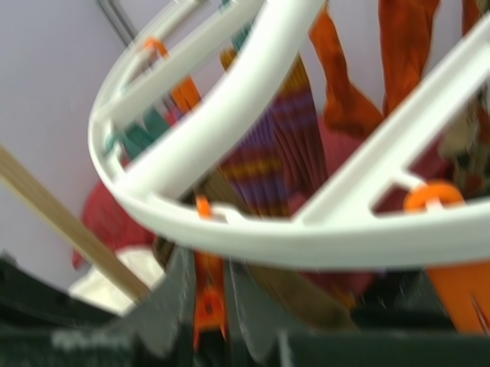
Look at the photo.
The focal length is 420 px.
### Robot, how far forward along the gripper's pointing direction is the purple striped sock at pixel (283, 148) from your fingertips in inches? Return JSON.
{"result_in": 7.0}

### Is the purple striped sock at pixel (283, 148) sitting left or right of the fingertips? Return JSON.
{"result": "right"}

